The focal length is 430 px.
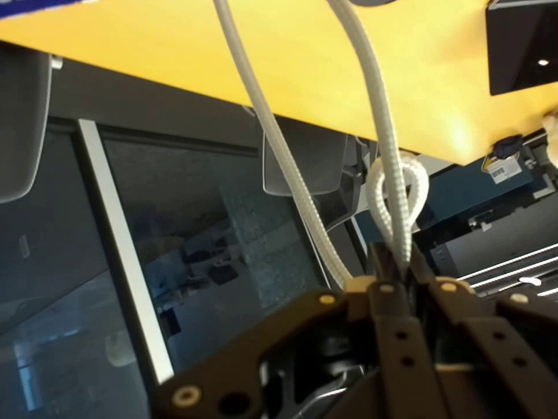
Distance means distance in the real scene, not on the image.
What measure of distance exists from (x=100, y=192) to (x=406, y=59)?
212.1cm

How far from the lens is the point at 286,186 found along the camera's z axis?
134.8 centimetres

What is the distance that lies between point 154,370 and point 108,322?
0.46 m

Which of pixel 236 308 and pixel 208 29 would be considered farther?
pixel 236 308

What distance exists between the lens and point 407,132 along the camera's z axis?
183.7cm

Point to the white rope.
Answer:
[388,139]

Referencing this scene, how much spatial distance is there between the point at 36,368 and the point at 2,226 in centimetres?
101.0

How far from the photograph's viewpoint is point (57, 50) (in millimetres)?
704

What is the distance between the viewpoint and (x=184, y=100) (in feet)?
9.58

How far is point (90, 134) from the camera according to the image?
281.6 centimetres

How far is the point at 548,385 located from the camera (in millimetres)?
75

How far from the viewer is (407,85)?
1316mm

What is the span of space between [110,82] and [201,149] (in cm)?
133.5

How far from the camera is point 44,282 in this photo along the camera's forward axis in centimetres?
300.0

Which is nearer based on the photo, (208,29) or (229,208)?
(208,29)

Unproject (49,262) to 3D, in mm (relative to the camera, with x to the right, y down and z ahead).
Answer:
(-1514, 350, 2973)

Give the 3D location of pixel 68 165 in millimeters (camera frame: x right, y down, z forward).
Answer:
(-1305, -274, 2797)

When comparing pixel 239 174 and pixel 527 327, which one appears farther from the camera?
pixel 239 174
